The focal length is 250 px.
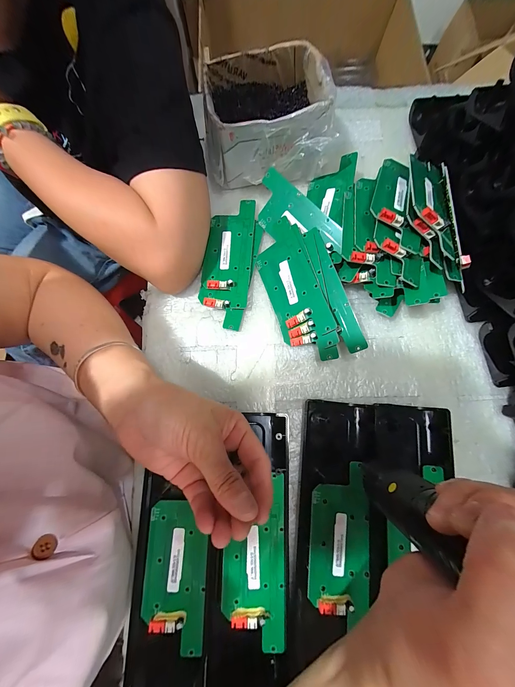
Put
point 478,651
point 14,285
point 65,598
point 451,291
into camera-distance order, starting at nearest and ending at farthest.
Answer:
point 478,651 < point 65,598 < point 14,285 < point 451,291

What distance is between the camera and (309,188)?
31.5 cm

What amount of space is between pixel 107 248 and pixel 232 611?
347 millimetres

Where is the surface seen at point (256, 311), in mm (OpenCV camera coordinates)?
(-2, -36, 287)

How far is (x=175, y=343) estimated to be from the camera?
0.277 m

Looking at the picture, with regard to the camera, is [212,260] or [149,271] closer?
[149,271]

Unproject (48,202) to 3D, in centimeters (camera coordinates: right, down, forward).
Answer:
(-19.3, -13.0, 23.6)

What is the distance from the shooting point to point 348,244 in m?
0.256

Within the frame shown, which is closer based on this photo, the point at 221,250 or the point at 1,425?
the point at 1,425

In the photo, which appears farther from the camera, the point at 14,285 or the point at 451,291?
the point at 451,291

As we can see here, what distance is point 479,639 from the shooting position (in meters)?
0.070

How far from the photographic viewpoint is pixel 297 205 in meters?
0.284

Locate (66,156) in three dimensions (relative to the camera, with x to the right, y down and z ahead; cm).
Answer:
(-17.7, -17.4, 23.6)

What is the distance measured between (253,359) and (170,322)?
101mm

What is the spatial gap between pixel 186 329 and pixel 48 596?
0.692ft

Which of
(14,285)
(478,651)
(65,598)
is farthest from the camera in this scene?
(14,285)

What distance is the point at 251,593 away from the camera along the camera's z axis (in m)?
0.222

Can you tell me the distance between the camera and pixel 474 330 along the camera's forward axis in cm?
28.1

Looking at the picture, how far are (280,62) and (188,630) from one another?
1.835 ft

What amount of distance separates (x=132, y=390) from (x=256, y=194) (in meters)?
0.273

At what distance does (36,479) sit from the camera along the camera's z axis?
0.516 ft

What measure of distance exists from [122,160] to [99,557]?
17.68 inches

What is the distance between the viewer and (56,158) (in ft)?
0.756
